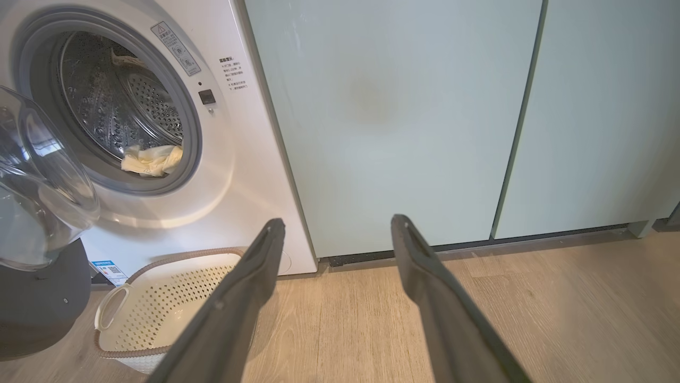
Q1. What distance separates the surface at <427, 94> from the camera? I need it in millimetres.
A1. 420 mm

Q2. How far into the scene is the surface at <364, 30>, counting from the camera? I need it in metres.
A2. 0.367 m

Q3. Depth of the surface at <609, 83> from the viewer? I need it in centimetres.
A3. 41.0 cm

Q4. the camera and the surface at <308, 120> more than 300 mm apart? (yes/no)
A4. Yes

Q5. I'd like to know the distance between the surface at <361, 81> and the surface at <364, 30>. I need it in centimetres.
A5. 7.0 cm

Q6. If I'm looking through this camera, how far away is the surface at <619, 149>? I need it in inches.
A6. 18.7 in

